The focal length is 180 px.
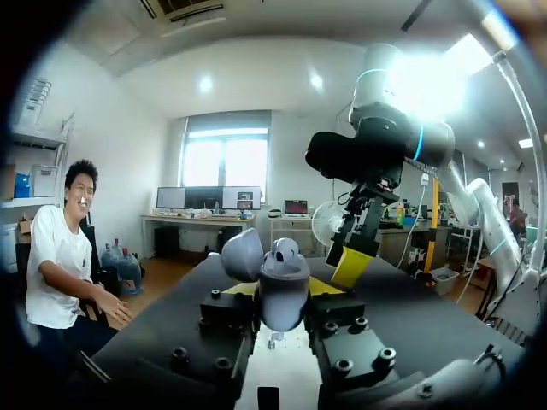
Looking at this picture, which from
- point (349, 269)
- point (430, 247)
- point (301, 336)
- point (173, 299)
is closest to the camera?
point (349, 269)

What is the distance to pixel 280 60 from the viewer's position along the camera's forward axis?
155.9 cm

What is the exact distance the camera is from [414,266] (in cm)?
135.0

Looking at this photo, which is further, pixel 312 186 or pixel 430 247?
pixel 312 186

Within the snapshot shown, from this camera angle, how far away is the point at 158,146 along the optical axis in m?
2.381

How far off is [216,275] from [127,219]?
2343mm

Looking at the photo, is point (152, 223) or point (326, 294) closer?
point (326, 294)

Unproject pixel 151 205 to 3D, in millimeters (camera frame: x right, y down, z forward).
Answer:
(-2088, -59, 2351)

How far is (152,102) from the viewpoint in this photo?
192.8cm

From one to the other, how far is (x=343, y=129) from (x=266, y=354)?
325.3 cm

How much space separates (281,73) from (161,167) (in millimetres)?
2417

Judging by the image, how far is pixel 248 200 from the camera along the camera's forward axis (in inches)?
101.13

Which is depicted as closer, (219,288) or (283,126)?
(219,288)

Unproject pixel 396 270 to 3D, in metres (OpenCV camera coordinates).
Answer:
(0.389, 0.208, 0.496)

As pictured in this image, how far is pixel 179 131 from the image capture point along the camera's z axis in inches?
107.14

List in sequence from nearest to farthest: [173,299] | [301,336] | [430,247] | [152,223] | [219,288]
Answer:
[301,336]
[173,299]
[219,288]
[430,247]
[152,223]

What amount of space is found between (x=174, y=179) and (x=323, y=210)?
8.852ft

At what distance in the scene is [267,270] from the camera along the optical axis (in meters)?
0.089

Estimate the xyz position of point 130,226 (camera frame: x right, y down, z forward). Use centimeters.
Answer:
(-211.6, 24.8, 185.2)

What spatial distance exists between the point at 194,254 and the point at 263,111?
2.717 meters

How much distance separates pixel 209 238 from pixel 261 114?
2.254 meters

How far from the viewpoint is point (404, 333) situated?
0.650ft

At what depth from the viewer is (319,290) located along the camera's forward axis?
0.302 feet
